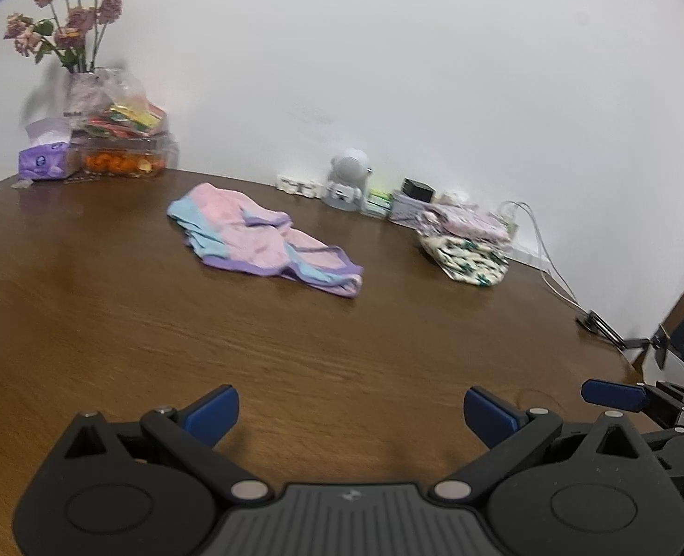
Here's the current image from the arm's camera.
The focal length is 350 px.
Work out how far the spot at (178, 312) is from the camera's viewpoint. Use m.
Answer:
0.307
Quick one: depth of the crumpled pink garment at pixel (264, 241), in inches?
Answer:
18.3
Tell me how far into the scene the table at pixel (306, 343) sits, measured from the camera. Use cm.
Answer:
31.7
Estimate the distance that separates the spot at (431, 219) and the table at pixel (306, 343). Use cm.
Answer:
36.7
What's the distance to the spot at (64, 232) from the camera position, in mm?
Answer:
378
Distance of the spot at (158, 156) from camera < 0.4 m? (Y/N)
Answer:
N.
